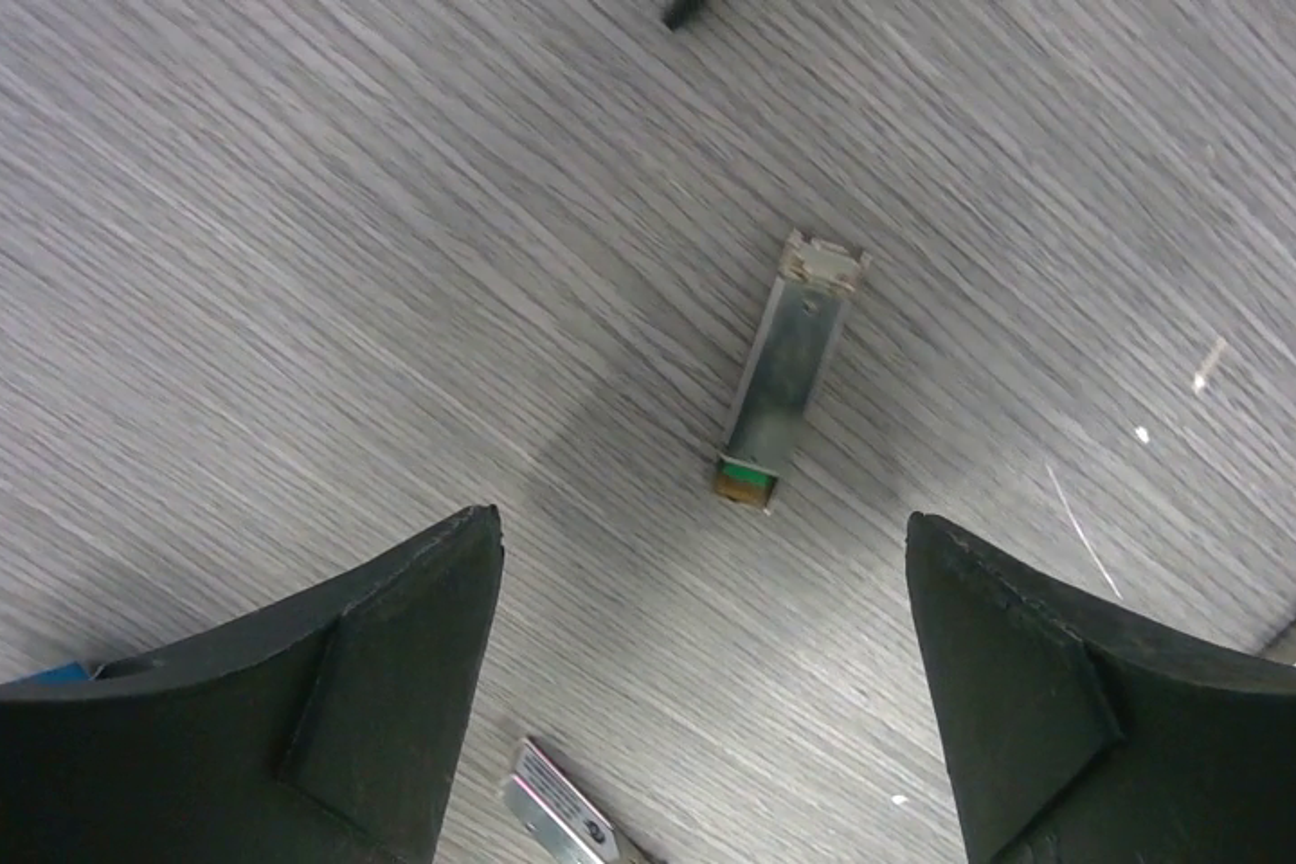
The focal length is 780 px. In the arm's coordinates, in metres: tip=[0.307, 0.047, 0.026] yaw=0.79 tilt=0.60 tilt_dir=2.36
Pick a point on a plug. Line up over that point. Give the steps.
Plug: at (785, 369)
Spot straight below the gripper: (702, 506)
Error right in the picture ≈ 0.016 m
Error up in the picture ≈ 0.031 m
Picture right, in the arm's axes = (cos(yaw), sin(yaw)) = (cos(0.79), sin(0.79)) = (0.704, 0.710)
Picture up, in the arm's axes = (-sin(yaw), cos(yaw)) = (-0.710, 0.704)
Move = error right × picture right + error up × picture up = 0.016 × (0.704, 0.710) + 0.031 × (-0.710, 0.704) = (-0.011, 0.033) m
New position = tip + move = (0.307, 0.047) + (-0.011, 0.033) = (0.296, 0.080) m
Length of the move = √((-0.011)² + 0.033²) = 0.035 m
Lined up before moving (within 0.02 m)? 0.035 ≥ 0.02, so no
